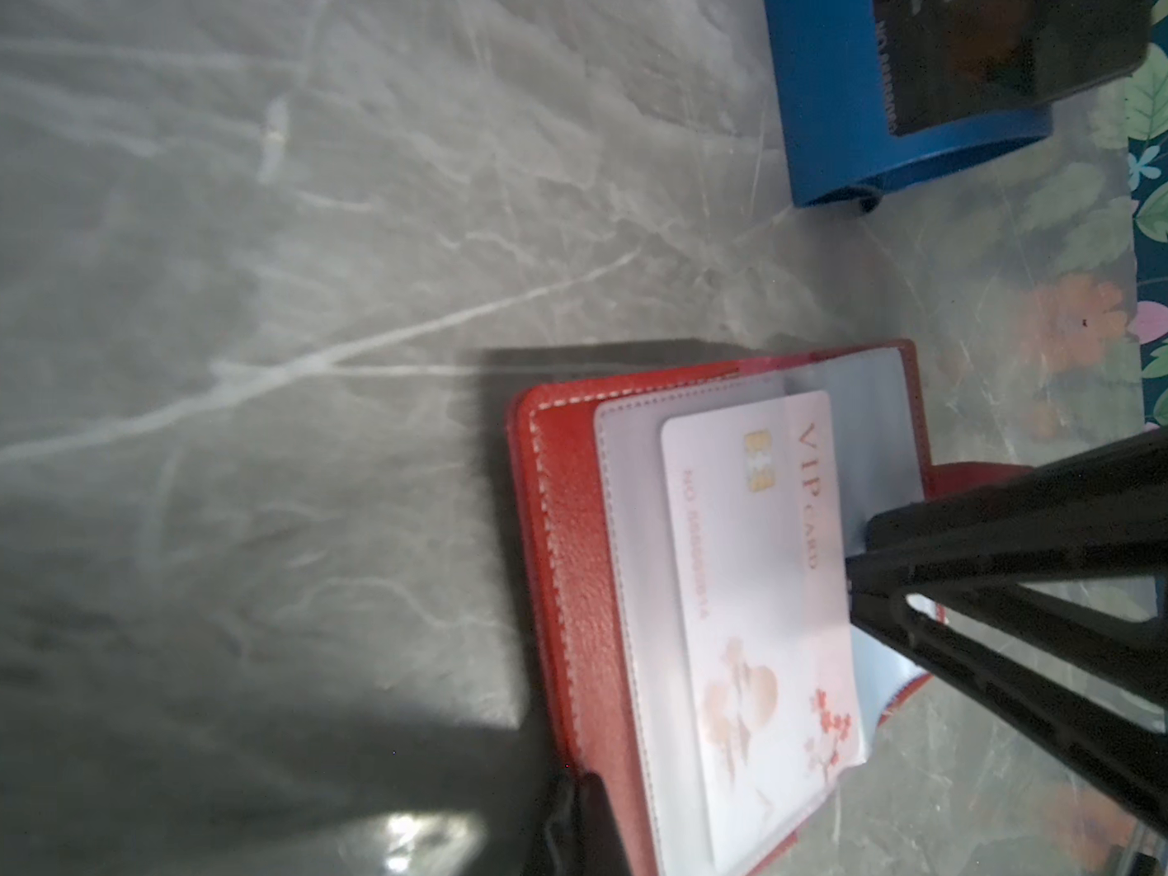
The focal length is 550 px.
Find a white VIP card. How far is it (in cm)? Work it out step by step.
Position in the image: (751, 462)
Endpoints: (743, 405), (792, 827)
Size in pixels = √((792 − 743)² + (827 − 405)²) = 425 px
True size ≈ 9.0 cm
Distance from the camera = focal length × true size / size in pixels = 550 × 9.0 / 425 = 11.6 cm
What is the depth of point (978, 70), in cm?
12.9
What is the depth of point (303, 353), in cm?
7.4
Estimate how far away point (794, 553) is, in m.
0.123
